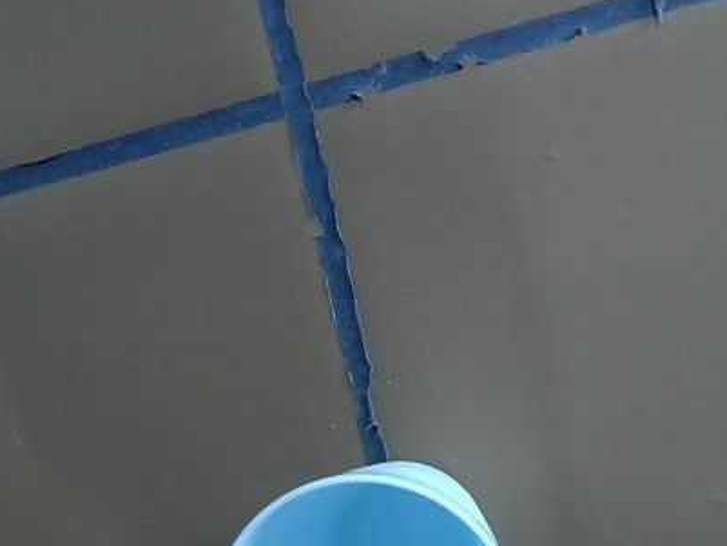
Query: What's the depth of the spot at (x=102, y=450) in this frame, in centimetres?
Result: 30.0 cm.
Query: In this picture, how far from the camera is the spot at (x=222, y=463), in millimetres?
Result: About 292 mm from the camera.
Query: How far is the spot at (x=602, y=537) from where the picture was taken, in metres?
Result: About 0.270 m.
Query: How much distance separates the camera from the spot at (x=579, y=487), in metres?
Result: It's about 0.272 m away.
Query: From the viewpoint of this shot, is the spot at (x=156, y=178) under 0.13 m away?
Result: no
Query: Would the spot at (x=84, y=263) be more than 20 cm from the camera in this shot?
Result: yes
